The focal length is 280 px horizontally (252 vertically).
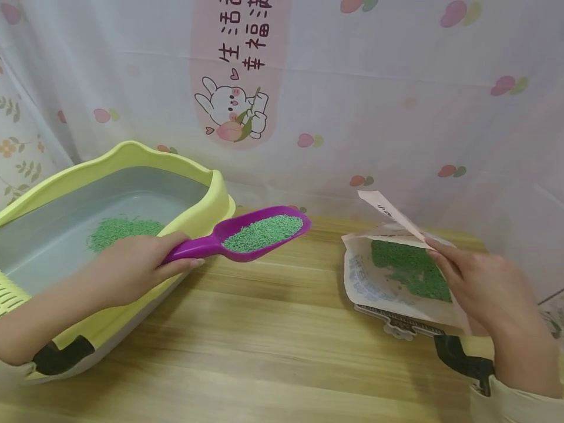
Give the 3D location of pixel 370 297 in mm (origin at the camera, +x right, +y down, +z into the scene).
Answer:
(156, 171, 524)

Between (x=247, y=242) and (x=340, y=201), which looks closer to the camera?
(x=247, y=242)

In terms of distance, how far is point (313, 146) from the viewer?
57.1cm

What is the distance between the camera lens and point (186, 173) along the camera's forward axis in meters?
0.595

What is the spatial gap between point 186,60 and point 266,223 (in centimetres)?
35.7

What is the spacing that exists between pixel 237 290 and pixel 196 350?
131 mm

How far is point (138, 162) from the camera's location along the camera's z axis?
557 millimetres

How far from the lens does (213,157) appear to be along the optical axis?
0.606m

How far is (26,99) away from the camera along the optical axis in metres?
0.467

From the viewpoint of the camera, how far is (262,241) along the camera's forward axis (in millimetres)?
380

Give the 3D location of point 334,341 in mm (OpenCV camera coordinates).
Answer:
(83, 236, 465)

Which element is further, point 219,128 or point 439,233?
point 439,233

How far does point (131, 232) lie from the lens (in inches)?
21.40

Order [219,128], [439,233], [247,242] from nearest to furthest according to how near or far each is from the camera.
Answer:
1. [247,242]
2. [219,128]
3. [439,233]

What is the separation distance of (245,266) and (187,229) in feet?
0.597

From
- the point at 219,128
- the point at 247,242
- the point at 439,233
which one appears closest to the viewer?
the point at 247,242

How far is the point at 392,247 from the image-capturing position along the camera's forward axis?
0.639 metres

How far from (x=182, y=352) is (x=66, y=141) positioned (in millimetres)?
575

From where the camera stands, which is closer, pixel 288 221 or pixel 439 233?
pixel 288 221

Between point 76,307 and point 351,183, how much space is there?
1.849 ft

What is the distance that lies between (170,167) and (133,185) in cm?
10.0

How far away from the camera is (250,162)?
2.005ft

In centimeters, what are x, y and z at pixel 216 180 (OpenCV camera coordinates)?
(-12.0, -6.3, 49.4)
